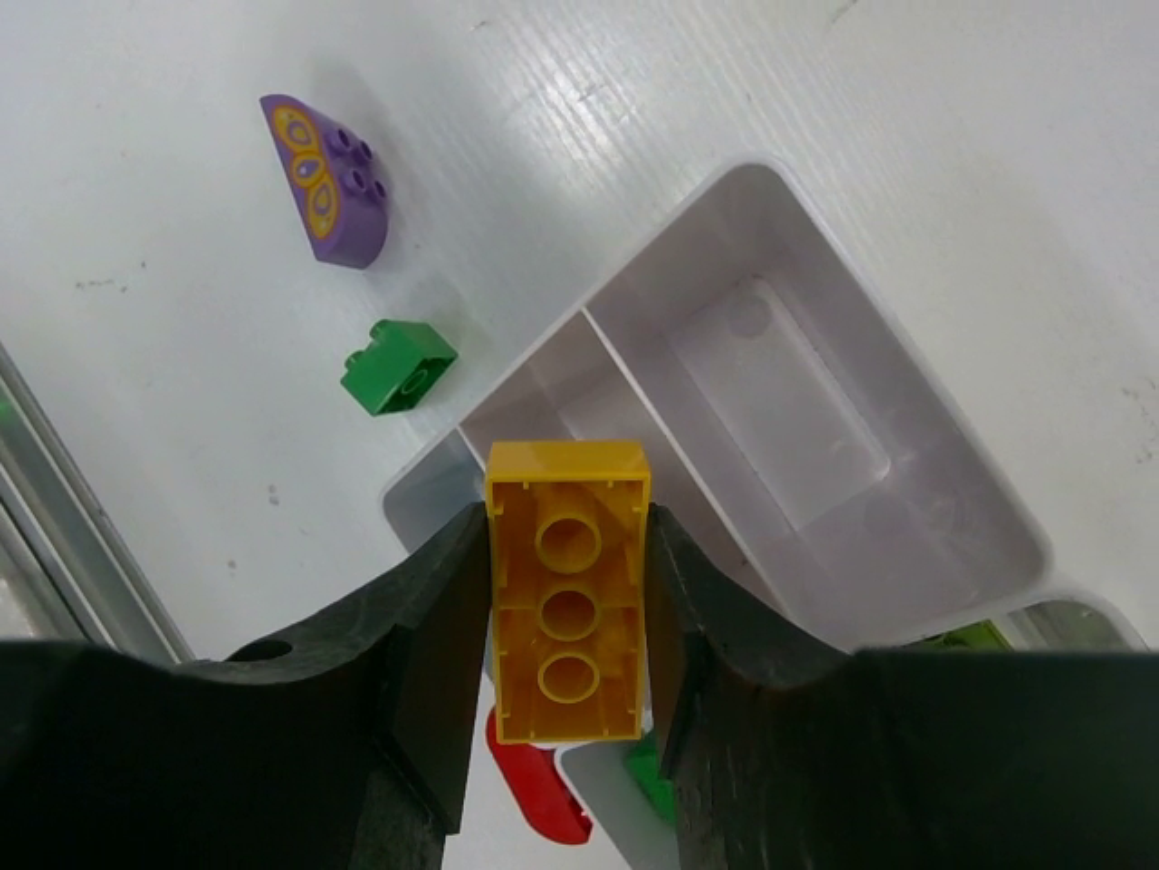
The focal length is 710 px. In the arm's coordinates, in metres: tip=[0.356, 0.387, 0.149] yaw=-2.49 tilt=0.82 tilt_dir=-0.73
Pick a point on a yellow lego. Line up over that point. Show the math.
Yellow lego: at (565, 499)
Where the gripper would land: (567, 521)
Gap right in the image ≈ 0.003 m
Gap up in the image ≈ 0.008 m
Image right, in the arm's axes = (cos(yaw), sin(yaw)) = (cos(-2.49), sin(-2.49)) = (-0.795, -0.606)
Image up, in the arm's axes = (-sin(yaw), cos(yaw)) = (0.606, -0.795)
Move = gap right · image right + gap up · image up = 0.003 · (-0.795, -0.606) + 0.008 · (0.606, -0.795) = (0.002, -0.008) m
Goal = tip + move = (0.356, 0.387) + (0.002, -0.008) = (0.358, 0.379) m
Length of the move = √(0.002² + (-0.008)²) = 0.008 m
Lined up before moving (within 0.02 m)? 0.008 < 0.02, so yes
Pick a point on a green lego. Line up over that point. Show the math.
Green lego: at (388, 376)
Where the gripper would land: (567, 521)
Gap right in the image ≈ -0.091 m
Gap up in the image ≈ 0.031 m
Image right, in the arm's axes = (cos(yaw), sin(yaw)) = (cos(-2.49), sin(-2.49)) = (-0.795, -0.606)
Image up, in the arm's axes = (-sin(yaw), cos(yaw)) = (0.606, -0.795)
Move = gap right · image right + gap up · image up = -0.091 · (-0.795, -0.606) + 0.031 · (0.606, -0.795) = (0.091, 0.031) m
Goal = tip + move = (0.356, 0.387) + (0.091, 0.031) = (0.447, 0.418) m
Length of the move = √(0.091² + 0.031²) = 0.096 m
Lined up before moving (within 0.02 m)? 0.096 ≥ 0.02, so no
